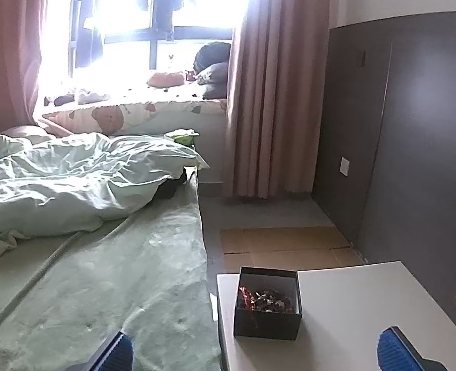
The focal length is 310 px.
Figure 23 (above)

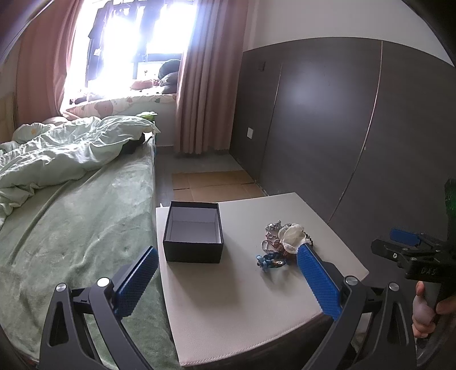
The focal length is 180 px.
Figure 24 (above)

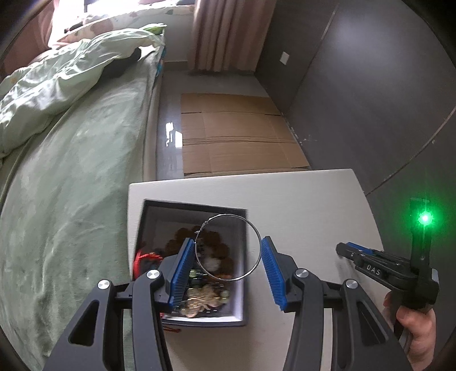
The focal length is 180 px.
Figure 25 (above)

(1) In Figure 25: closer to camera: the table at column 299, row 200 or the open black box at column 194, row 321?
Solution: The open black box.
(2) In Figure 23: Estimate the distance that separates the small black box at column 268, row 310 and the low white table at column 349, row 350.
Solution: 15.3 centimeters.
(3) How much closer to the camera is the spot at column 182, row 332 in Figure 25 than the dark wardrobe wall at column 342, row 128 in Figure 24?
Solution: 50.6 centimeters.
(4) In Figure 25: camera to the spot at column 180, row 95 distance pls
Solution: 104.6 centimeters.
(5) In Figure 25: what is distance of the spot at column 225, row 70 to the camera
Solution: 130.7 centimeters.
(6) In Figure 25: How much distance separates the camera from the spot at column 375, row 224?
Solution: 27.1 centimeters.
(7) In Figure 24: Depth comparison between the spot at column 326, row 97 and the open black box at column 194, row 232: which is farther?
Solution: The spot at column 326, row 97.
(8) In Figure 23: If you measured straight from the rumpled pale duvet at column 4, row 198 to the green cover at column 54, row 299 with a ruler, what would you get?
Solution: 43.5 centimeters.
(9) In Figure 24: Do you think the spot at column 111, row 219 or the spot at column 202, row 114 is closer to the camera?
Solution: The spot at column 111, row 219.
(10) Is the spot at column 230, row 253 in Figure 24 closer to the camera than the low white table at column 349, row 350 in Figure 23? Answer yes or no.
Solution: Yes.
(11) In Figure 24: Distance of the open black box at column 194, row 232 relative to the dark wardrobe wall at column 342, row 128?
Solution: 78.7 centimeters.
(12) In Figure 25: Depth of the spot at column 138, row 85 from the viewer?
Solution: 37.5 centimeters.
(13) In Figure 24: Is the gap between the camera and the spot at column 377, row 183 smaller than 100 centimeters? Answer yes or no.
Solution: Yes.
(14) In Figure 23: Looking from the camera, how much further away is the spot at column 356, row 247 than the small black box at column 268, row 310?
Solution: 103.7 centimeters.
